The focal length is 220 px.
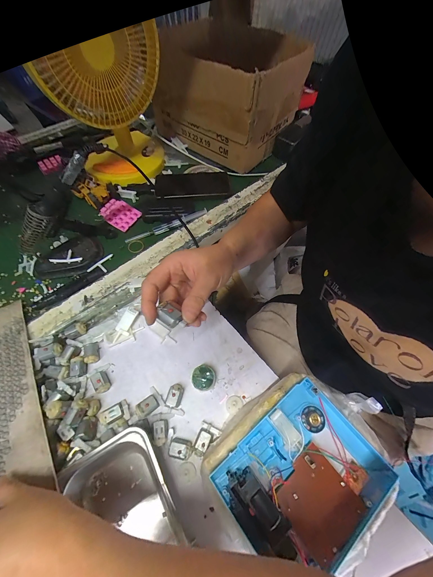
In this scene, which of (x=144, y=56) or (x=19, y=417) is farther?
(x=144, y=56)

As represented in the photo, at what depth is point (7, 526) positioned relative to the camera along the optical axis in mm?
167

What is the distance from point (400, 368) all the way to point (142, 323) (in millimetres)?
336

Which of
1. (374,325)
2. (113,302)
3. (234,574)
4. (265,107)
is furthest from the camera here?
(265,107)

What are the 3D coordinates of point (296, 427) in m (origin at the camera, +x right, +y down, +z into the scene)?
(0.095, 0.166, 0.266)

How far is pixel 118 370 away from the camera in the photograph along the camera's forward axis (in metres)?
0.34

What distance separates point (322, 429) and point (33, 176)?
0.80 meters

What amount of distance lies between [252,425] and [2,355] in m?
0.35

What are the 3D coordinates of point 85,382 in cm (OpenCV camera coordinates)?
(-18.9, 13.5, 32.2)

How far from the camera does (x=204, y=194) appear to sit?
1.648ft

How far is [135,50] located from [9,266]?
0.47 metres

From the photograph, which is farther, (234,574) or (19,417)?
(19,417)

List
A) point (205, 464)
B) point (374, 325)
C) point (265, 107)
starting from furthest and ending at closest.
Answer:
point (265, 107) > point (205, 464) > point (374, 325)

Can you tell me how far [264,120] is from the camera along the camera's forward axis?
471 mm

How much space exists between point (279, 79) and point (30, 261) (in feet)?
1.94

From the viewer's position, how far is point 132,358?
0.34 meters

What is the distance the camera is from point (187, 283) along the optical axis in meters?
0.28

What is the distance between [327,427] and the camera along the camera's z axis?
0.27m

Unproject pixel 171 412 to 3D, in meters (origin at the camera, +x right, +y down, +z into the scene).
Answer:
(-0.062, 0.169, 0.304)

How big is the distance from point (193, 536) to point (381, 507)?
205mm

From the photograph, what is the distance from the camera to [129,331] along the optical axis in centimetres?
35.8

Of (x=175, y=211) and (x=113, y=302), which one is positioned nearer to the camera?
(x=113, y=302)

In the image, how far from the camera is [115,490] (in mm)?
266
